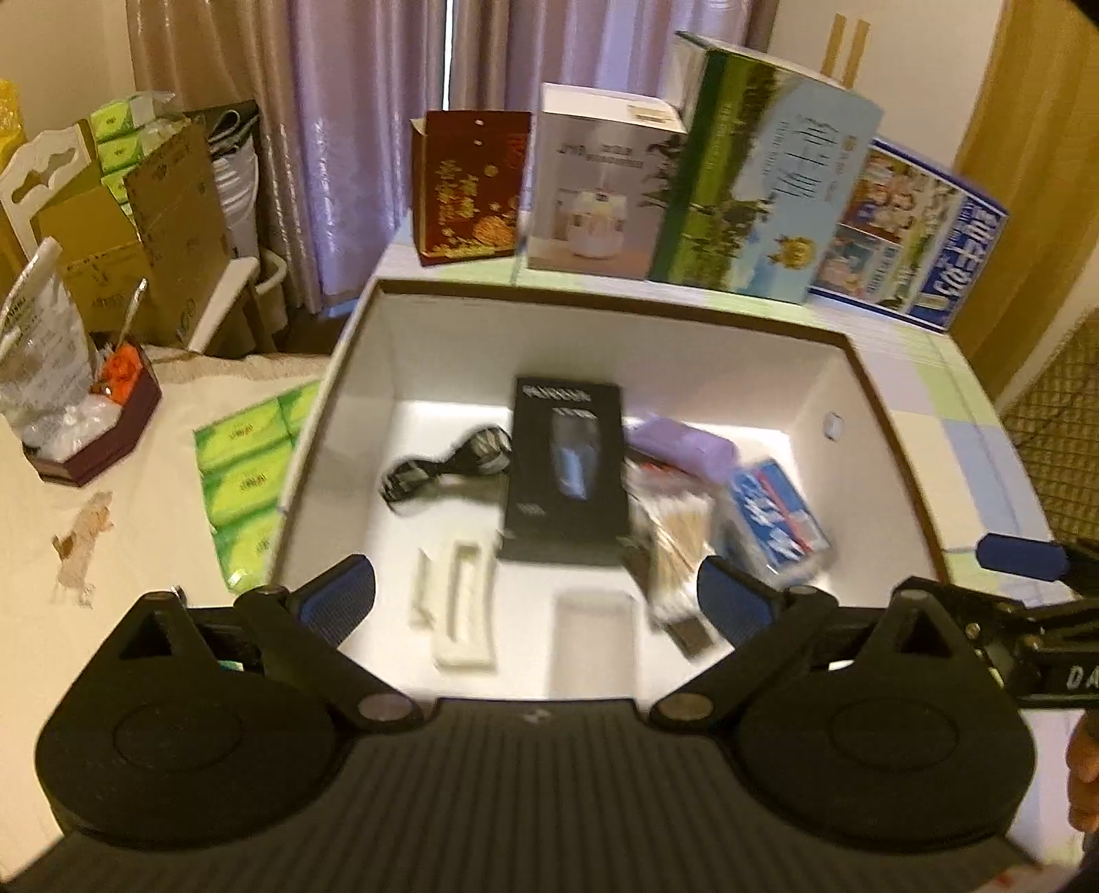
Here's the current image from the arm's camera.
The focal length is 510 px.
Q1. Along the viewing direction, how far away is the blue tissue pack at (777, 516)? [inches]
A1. 11.8 in

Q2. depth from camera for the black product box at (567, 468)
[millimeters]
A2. 315 mm

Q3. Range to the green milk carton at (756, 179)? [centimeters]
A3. 42.8 cm

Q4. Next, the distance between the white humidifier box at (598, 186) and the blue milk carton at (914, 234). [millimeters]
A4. 416 mm

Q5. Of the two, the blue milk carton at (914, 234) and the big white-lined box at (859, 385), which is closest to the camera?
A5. the big white-lined box

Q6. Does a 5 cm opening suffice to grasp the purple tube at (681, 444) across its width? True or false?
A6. true

